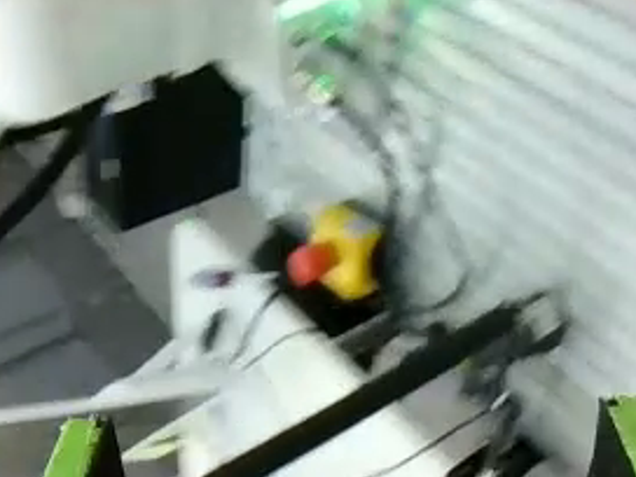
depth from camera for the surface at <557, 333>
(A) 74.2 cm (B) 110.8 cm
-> A
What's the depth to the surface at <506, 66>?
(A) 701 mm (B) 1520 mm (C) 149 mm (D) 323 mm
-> A
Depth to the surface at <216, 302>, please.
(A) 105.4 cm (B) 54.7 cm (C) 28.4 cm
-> A
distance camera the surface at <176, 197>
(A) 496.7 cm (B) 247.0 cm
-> B
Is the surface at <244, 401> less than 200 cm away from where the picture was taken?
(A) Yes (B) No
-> A
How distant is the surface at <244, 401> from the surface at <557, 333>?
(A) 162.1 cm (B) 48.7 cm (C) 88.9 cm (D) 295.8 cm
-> B
